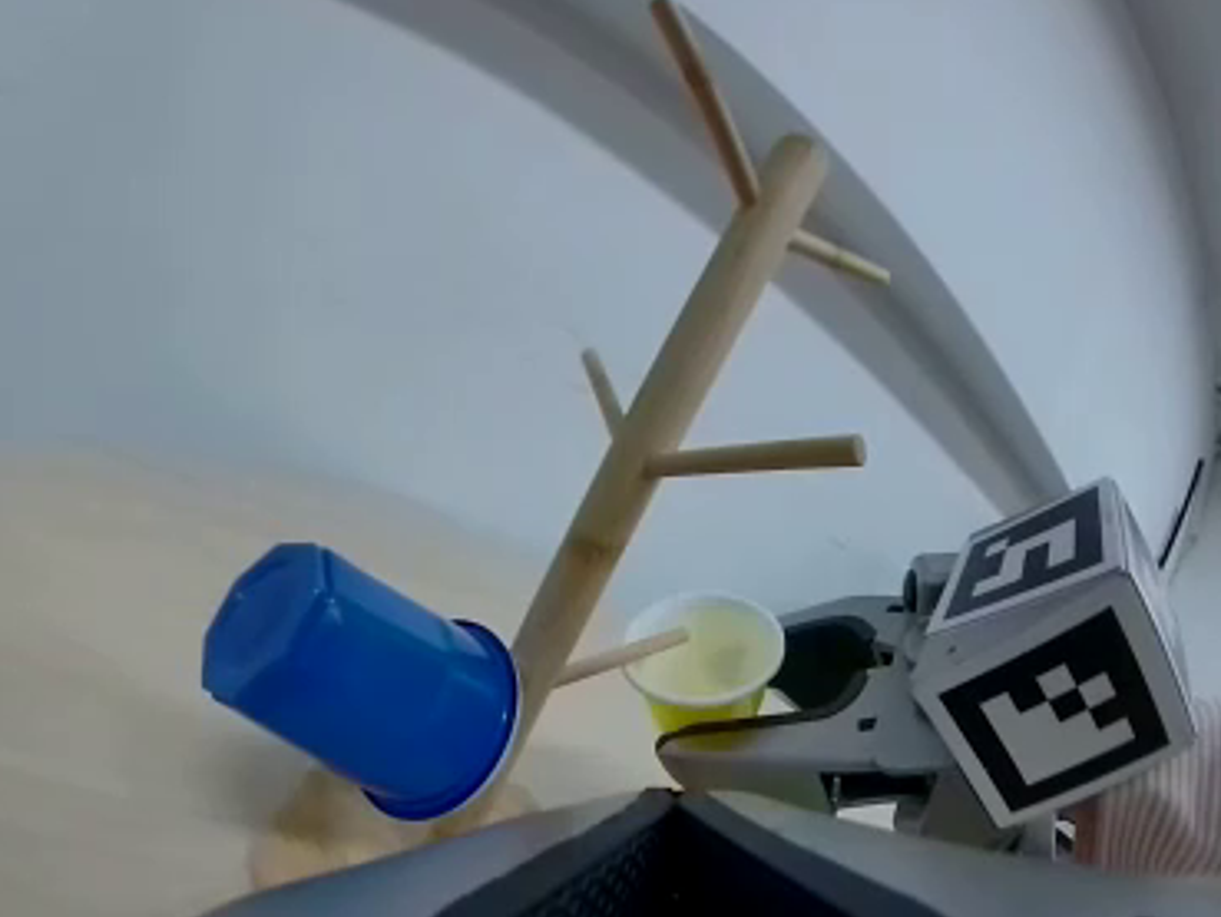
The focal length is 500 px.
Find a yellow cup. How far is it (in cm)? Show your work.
Location: (719, 660)
Edge pixels: (626, 671), (783, 643)
Apparent size = √((783 − 626)² + (671 − 643)²) = 159 px
Real size ≈ 7.1 cm
Distance from the camera = focal length × real size ÷ apparent size = 500 × 7.1 ÷ 159 = 22.3 cm
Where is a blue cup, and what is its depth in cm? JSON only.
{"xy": [402, 696], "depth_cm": 12.2}
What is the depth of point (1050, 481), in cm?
130.5
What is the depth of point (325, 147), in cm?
46.0
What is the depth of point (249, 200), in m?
0.44
